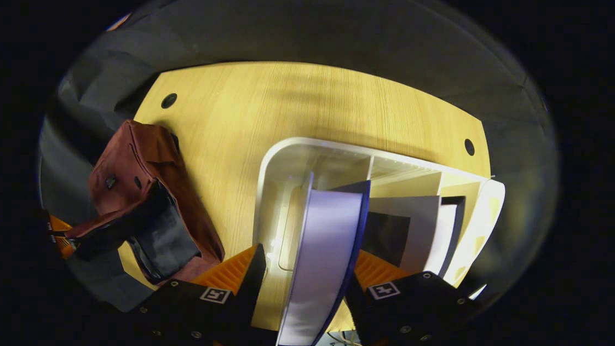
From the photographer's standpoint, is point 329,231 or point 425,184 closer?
point 329,231

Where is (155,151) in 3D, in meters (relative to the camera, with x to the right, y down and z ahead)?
(-0.274, -0.045, 0.230)

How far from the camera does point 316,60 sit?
336 millimetres

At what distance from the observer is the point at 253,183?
32.8cm

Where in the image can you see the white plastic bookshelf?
[275, 165]

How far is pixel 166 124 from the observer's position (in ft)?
1.093

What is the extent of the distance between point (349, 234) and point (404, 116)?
388mm

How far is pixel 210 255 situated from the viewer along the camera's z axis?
250 mm

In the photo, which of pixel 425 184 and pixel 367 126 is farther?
pixel 367 126

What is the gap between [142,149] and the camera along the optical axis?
0.201m

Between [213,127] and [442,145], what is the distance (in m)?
0.561

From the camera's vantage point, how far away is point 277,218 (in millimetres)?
316

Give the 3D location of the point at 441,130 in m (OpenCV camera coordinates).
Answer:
(0.363, -0.130, 0.362)

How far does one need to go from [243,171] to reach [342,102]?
0.267m

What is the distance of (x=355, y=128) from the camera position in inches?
13.74

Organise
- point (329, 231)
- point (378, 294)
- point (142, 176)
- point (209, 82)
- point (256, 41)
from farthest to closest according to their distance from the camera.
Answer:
point (209, 82), point (256, 41), point (142, 176), point (329, 231), point (378, 294)

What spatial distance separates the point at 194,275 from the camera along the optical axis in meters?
0.241

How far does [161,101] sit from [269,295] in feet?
2.130

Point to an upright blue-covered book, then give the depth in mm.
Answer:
(326, 246), 94 mm
